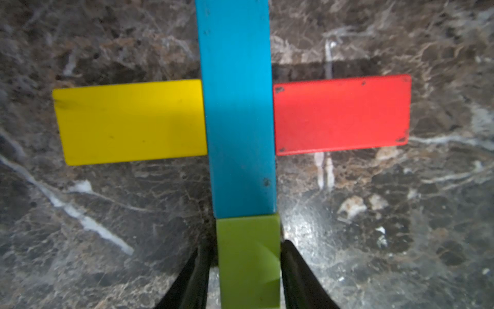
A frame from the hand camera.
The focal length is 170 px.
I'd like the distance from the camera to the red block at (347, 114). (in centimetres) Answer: Close to 7.5 centimetres.
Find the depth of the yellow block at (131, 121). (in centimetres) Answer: Around 7.2 centimetres.
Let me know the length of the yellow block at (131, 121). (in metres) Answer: Somewhere around 0.059 metres.
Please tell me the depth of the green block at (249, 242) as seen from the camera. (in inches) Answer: Maybe 3.2 inches.
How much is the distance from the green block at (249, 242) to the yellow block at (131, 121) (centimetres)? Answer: The distance is about 7.2 centimetres.
